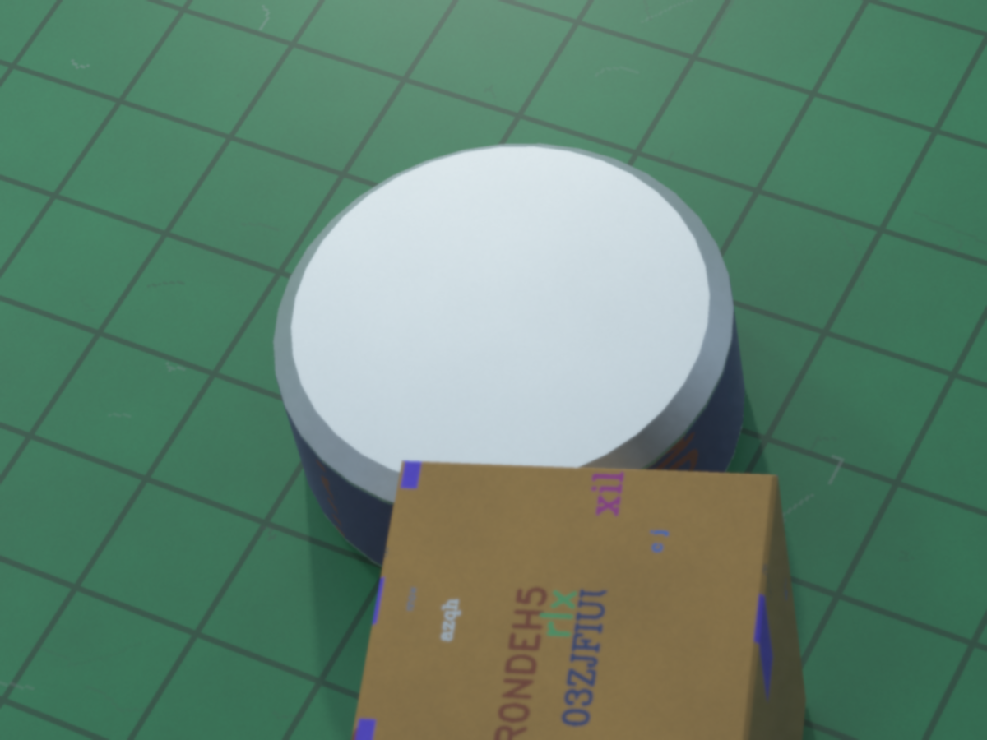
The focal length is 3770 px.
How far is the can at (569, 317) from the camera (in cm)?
69.1
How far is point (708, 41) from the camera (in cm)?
76.4
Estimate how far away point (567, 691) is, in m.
0.593
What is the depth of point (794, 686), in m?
0.650
